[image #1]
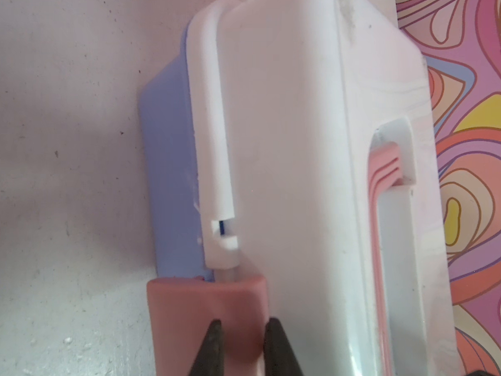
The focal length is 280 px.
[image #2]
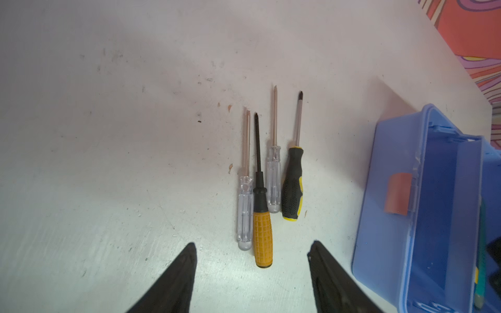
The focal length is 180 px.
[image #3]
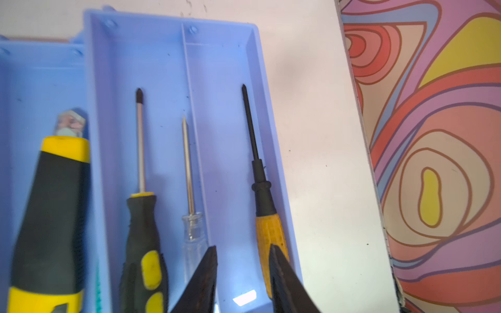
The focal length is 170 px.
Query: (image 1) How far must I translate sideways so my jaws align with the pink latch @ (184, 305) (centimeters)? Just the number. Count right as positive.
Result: -2.1
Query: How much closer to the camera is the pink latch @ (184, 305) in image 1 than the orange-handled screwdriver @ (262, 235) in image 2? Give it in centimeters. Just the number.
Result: 8.5
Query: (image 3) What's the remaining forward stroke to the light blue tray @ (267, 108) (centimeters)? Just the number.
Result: 8.1
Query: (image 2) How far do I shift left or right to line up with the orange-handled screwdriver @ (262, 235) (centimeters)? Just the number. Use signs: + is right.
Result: +1.3
